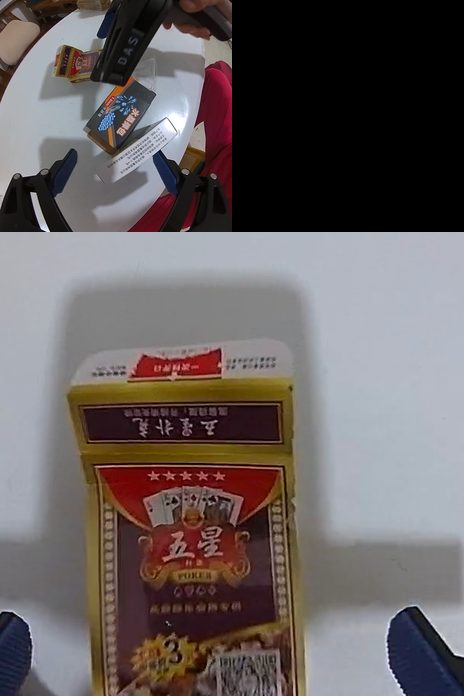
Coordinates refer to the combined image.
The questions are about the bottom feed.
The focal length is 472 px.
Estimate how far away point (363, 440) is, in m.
0.15
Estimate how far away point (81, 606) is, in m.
0.14
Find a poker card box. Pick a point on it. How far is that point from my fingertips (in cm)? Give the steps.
Where the fingertips would meet: at (217, 618), depth ≈ 12.9 cm
Poker card box: at (193, 578), depth ≈ 12.4 cm
Forward = object depth − fingertip depth = 12.4 − 12.9 = -0.5 cm
Right of the fingertips ≈ -0.6 cm
Down from the fingertips ≈ -1.2 cm
Total distance = √(forward² + right² + down²) = √((-0.5)² + (-0.6)² + (-1.2)²) = 1.4 cm
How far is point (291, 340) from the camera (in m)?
0.16
